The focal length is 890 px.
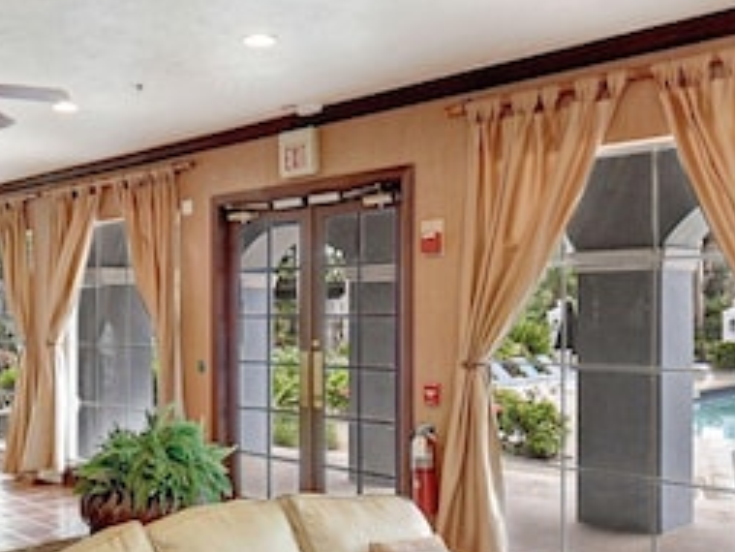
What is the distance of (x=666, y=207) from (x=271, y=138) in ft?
8.50

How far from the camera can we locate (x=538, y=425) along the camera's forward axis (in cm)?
498

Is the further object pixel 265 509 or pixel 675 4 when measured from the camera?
pixel 675 4

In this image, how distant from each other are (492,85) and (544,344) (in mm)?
1408

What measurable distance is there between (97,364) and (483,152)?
4.33 m

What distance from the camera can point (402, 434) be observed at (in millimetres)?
5341

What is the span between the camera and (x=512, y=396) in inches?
198

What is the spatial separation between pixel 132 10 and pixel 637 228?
105 inches

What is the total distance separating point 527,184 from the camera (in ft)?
15.6

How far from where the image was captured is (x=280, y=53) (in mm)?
4570

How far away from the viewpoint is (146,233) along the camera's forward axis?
6737 millimetres

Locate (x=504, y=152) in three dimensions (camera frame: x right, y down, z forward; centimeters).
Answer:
(67, -63, 486)

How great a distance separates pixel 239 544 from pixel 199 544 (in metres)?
0.14

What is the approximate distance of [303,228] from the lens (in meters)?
6.02

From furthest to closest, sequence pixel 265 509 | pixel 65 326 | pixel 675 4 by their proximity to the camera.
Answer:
pixel 65 326 → pixel 675 4 → pixel 265 509

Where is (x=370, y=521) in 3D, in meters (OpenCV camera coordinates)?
(0.00, 0.83, 3.00)

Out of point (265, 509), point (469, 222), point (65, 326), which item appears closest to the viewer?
point (265, 509)

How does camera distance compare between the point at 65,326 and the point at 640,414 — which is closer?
the point at 640,414

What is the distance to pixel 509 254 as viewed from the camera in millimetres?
4793

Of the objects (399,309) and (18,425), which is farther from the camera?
(18,425)

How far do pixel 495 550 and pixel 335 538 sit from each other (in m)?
2.13

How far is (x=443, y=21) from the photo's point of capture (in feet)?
13.8

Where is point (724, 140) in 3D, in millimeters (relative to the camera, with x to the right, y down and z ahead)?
(1497, -566, 4214)
